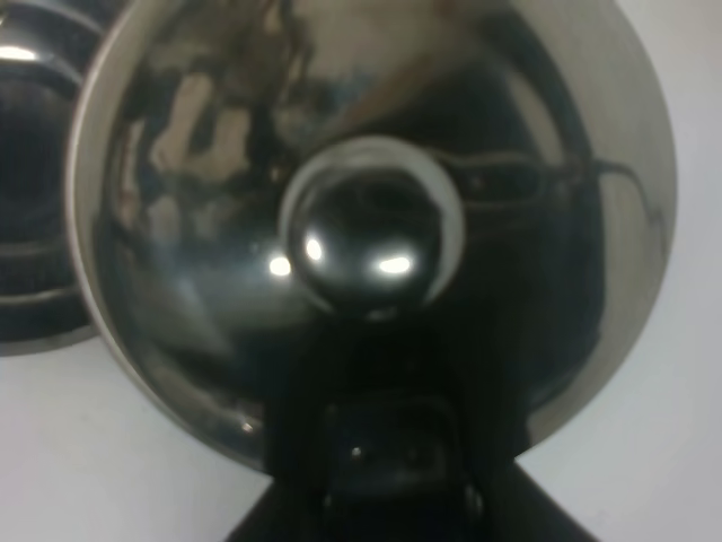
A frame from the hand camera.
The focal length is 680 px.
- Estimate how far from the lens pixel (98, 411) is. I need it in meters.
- 0.192 meters
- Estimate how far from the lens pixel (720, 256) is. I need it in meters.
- 0.351 meters
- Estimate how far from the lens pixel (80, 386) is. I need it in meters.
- 0.187 meters
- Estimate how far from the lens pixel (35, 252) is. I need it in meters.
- 0.164 meters
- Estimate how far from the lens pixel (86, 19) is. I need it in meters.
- 0.152 meters
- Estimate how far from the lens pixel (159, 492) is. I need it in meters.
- 0.213 meters
